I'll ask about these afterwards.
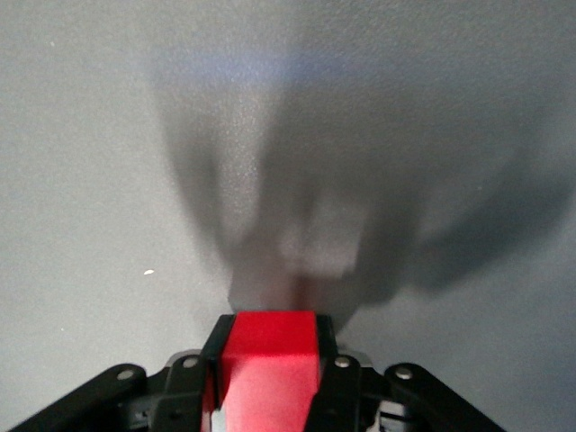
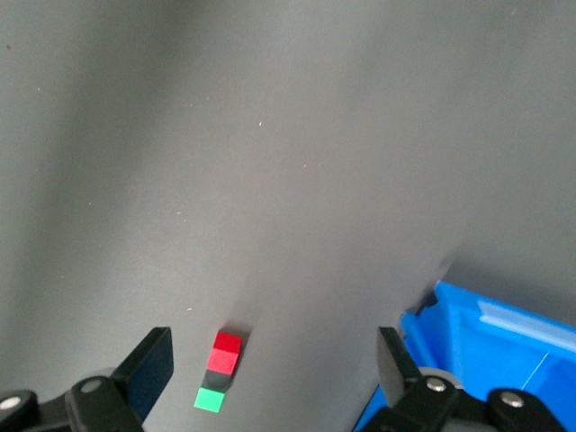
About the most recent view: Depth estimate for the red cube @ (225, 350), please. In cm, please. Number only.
44.6
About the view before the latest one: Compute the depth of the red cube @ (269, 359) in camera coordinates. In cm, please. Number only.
12.2
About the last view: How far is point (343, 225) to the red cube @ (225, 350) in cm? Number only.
22.0
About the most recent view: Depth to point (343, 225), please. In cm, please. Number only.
43.3
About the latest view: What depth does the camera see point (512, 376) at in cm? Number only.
49.7
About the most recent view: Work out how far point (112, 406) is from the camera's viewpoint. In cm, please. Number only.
9.3
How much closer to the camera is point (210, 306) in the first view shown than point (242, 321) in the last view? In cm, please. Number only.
31.6
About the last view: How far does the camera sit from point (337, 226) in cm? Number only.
43.3
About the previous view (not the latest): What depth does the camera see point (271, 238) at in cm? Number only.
13.4
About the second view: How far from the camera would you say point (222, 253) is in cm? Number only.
44.3
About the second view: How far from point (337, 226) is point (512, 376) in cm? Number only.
34.8
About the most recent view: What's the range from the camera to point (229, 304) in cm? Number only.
46.5
